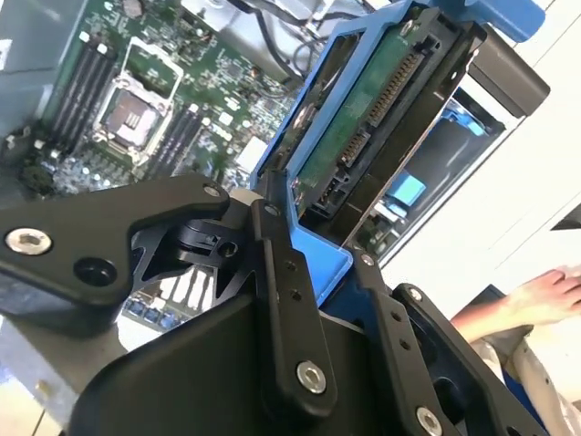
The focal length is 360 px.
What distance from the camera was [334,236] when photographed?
0.143 metres

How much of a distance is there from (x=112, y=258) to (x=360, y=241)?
371 mm

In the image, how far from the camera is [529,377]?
0.957m

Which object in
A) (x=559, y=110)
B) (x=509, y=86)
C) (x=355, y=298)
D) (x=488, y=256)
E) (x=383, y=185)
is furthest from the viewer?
(x=488, y=256)

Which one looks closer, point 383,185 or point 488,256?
point 383,185

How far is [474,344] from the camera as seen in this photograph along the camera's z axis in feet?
3.044

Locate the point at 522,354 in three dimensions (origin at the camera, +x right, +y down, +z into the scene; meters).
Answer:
(0.676, 0.398, 1.048)

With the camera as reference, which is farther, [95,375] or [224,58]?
[224,58]

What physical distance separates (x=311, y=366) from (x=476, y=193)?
0.565m

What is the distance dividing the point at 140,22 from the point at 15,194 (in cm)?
26.0

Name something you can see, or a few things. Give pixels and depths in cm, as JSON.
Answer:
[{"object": "disk", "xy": [380, 117], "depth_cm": 13.4}]

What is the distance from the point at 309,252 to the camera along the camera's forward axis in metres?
0.124

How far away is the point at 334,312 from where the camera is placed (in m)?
0.119

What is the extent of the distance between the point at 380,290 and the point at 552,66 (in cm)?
52.5

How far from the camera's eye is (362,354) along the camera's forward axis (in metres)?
0.088

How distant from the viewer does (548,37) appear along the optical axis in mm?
452

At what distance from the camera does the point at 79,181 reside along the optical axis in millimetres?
493

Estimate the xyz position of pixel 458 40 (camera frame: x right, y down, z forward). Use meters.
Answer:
(0.057, -0.060, 0.122)
